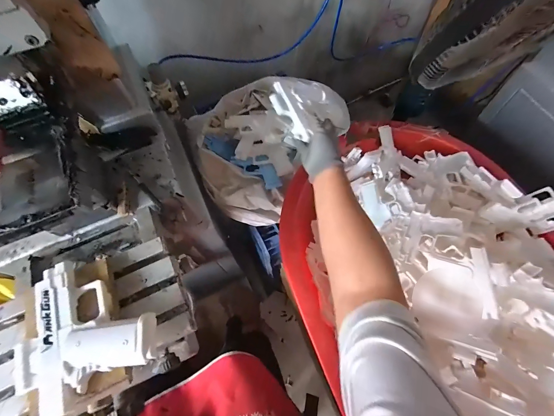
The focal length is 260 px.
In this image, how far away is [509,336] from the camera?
52.9 cm

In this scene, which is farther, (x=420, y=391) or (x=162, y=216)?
(x=162, y=216)

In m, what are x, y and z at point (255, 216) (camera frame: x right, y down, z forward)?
(-0.056, 0.021, 0.673)

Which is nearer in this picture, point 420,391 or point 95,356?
point 420,391

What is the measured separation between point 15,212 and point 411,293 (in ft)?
2.258

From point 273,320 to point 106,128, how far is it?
839 mm

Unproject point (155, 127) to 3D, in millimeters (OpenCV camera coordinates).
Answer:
(-250, -164, 542)

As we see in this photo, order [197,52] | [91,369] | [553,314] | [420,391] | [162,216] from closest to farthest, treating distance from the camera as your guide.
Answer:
[420,391] → [91,369] → [162,216] → [553,314] → [197,52]

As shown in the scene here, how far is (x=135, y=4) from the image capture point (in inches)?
30.24

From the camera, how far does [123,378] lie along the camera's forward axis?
25.7 centimetres

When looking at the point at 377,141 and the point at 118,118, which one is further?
the point at 377,141

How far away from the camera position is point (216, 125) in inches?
27.82

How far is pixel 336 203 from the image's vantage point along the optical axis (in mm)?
384

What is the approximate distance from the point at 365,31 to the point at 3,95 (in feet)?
4.145

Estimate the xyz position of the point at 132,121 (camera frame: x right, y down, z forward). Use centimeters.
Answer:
(-29.2, -17.3, 53.1)

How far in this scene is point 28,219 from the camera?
0.297m

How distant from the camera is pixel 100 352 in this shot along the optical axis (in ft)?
0.834

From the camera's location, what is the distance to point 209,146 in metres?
0.691

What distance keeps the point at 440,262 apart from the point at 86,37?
0.747 meters

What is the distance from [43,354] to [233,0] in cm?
103.9

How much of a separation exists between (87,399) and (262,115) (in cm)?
62.0

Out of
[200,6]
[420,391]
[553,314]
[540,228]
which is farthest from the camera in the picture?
[200,6]

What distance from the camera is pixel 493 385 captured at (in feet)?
1.585
